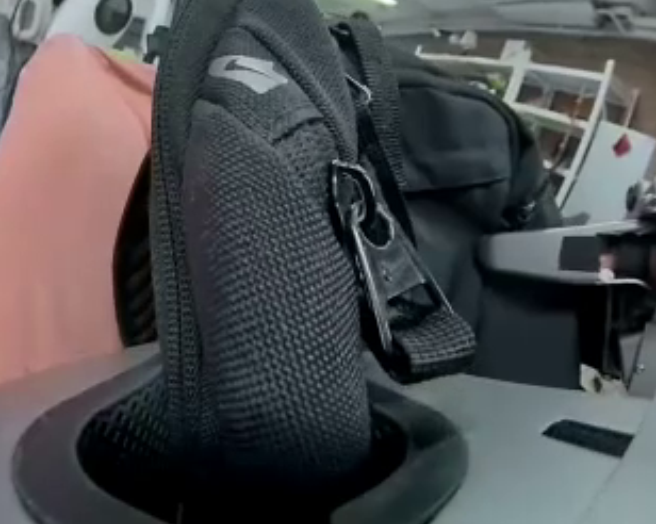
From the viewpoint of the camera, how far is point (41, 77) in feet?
0.48

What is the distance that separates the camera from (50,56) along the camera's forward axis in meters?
0.15

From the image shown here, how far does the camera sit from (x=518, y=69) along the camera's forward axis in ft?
9.15

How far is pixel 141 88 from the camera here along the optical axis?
24.0cm

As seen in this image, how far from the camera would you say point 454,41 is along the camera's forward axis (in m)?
3.67
